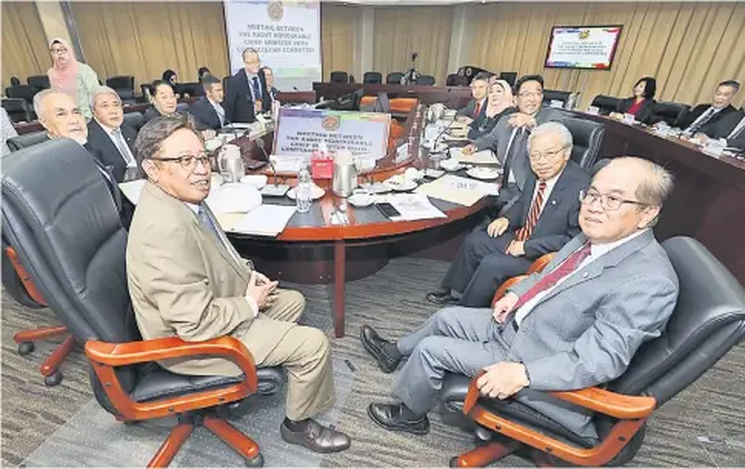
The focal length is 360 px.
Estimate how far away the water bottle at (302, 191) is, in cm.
177.7
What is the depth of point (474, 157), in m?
2.706
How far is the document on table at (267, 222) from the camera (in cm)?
158.9
